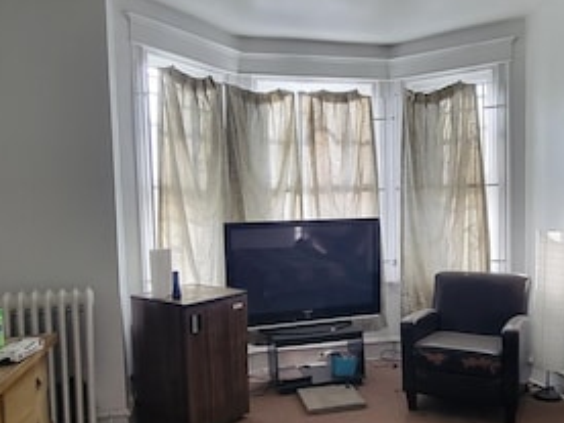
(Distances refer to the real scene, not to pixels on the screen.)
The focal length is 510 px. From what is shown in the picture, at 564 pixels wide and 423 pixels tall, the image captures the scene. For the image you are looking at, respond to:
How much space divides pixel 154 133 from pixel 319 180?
52.2 inches

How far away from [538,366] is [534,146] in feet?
5.25

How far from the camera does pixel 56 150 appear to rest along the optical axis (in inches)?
116

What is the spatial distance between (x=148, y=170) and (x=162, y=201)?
8.9 inches

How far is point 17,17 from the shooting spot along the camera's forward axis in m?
2.93

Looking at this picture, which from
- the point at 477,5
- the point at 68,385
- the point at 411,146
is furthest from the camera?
the point at 411,146

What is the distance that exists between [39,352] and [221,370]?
112cm

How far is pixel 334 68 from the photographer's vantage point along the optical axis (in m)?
4.29

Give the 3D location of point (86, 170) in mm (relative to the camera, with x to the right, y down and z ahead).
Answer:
(-1029, -207, 2962)

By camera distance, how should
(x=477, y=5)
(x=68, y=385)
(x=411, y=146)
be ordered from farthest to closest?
(x=411, y=146) > (x=477, y=5) > (x=68, y=385)

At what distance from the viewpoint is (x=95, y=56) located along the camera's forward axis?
9.78 feet

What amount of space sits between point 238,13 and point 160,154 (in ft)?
3.66

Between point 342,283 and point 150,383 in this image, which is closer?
point 150,383

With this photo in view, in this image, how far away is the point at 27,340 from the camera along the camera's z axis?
2.42 m

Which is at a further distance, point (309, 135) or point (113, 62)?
point (309, 135)

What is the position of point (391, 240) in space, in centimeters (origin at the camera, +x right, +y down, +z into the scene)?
(98, 26, 432)

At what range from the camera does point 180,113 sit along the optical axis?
3.75 m

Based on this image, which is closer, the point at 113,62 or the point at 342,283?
the point at 113,62

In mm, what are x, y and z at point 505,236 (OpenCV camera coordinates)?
(1817, 205, 3866)

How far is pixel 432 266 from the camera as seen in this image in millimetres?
4045

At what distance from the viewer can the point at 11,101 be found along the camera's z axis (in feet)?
9.59

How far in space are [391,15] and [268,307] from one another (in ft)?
7.47

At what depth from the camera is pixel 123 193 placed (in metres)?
3.32
